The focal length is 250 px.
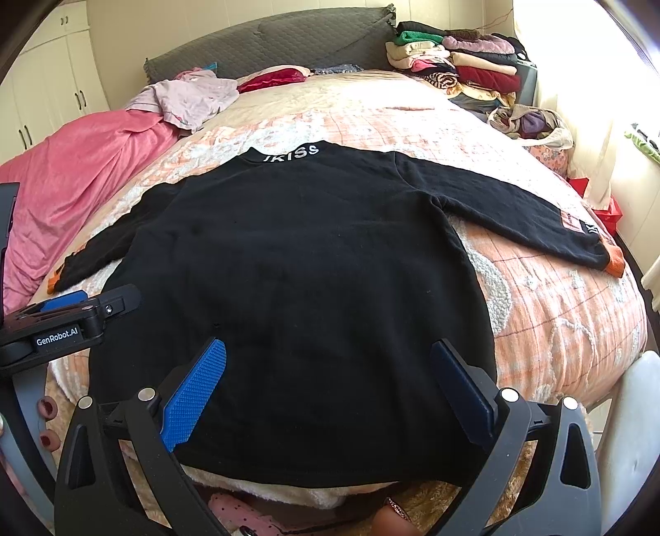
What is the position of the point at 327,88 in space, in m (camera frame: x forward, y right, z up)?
(0.920, -0.002, 0.811)

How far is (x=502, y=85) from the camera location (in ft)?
3.382

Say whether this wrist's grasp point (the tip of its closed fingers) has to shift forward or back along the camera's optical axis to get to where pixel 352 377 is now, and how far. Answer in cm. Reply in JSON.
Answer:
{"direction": "forward", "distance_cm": 4.2}

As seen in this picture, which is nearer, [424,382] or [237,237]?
[424,382]

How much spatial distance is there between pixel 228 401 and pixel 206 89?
161.6 cm

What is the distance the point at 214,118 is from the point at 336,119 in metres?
0.639

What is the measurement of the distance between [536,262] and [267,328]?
0.289 m

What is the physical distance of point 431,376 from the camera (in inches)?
6.49

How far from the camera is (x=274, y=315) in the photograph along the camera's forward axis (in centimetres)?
20.2

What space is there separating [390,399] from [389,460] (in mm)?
46

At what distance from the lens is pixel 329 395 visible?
165 millimetres

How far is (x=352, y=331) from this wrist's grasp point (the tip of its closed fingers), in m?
0.065

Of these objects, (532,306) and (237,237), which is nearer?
(532,306)

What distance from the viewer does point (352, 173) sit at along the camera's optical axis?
336 mm

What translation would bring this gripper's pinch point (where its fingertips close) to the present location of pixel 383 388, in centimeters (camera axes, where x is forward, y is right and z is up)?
(3.5, 3.8, -4.8)

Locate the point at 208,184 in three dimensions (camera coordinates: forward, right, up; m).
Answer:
(0.368, -0.198, 0.141)

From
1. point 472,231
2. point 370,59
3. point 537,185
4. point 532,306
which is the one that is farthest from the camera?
point 370,59

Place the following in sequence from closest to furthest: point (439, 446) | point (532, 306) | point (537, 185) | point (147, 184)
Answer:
1. point (439, 446)
2. point (532, 306)
3. point (537, 185)
4. point (147, 184)

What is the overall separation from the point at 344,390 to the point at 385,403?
0.101 feet

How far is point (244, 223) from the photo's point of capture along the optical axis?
0.290m

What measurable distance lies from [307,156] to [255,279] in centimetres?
25.2

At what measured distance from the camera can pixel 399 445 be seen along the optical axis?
139 mm

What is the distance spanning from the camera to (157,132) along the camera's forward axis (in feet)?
2.056

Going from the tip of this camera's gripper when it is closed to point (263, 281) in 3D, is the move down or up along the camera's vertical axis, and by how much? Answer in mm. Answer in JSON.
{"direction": "up", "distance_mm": 27}

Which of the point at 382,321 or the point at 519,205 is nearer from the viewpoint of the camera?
the point at 382,321

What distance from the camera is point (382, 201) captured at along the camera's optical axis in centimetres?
28.6

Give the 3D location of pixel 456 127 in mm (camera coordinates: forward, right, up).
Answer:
(492, 317, 353)
